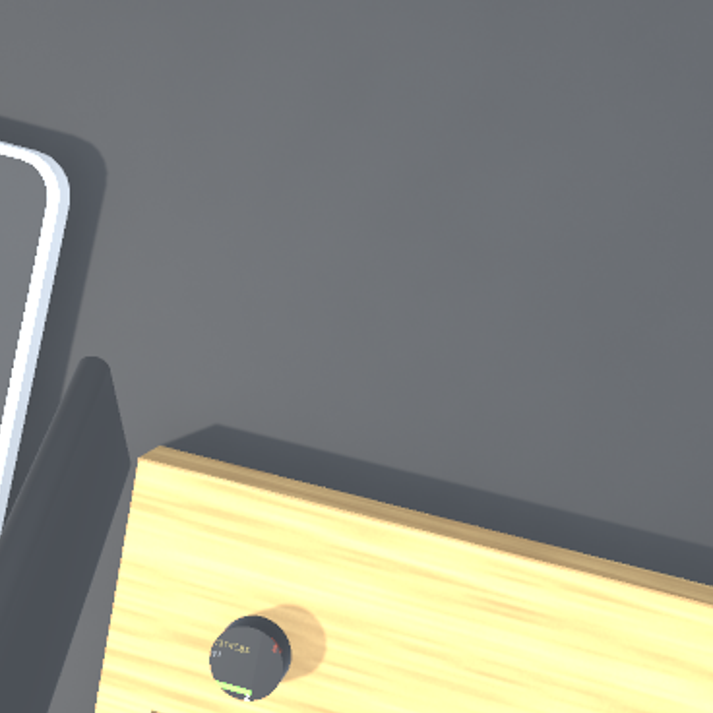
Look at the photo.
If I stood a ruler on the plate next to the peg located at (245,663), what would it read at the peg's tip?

Roughly 6 mm.

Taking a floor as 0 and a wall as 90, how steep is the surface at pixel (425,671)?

Roughly 0°.

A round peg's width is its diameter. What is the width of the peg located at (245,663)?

Roughly 17 mm.

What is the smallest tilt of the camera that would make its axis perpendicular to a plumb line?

Roughly 73°.

